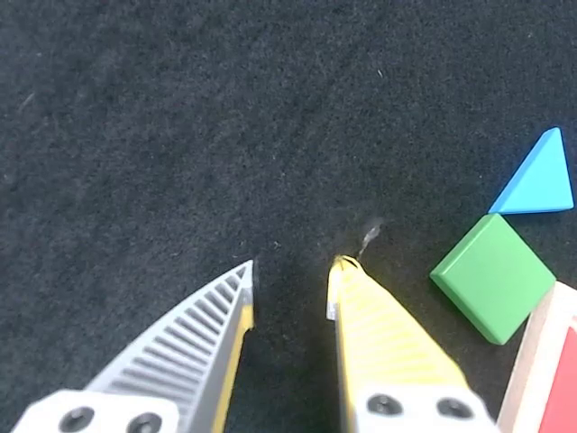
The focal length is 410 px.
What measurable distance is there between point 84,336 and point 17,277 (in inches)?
1.12

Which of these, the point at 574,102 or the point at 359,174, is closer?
the point at 359,174

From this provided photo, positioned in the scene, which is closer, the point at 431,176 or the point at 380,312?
the point at 380,312

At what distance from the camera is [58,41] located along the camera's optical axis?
144 mm

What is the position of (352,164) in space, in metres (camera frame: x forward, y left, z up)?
(0.154, -0.028, 0.018)

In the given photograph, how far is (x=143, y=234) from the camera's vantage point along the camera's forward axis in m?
0.139

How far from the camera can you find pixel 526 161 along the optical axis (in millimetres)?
164

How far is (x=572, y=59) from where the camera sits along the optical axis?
0.583ft

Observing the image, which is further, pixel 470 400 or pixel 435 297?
pixel 435 297

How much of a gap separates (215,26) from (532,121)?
13.3 cm

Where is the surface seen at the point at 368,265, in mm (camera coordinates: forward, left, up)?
(150, -33, -20)

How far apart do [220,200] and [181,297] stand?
35mm

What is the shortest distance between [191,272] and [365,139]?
0.266 feet

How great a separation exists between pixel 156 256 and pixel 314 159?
6.6 centimetres

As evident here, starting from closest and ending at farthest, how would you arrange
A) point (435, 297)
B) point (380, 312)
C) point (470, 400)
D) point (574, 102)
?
point (470, 400) < point (380, 312) < point (435, 297) < point (574, 102)

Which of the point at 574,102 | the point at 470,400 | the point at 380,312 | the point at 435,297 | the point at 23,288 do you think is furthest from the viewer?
the point at 574,102

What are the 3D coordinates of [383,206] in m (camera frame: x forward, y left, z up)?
(0.154, -0.039, 0.002)

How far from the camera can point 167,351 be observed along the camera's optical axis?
0.092 m

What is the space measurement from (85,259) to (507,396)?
0.157 metres

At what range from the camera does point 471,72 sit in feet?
0.553

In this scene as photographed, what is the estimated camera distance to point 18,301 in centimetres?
13.0

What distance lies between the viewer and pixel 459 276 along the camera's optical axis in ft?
0.483

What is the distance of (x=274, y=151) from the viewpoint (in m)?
0.150
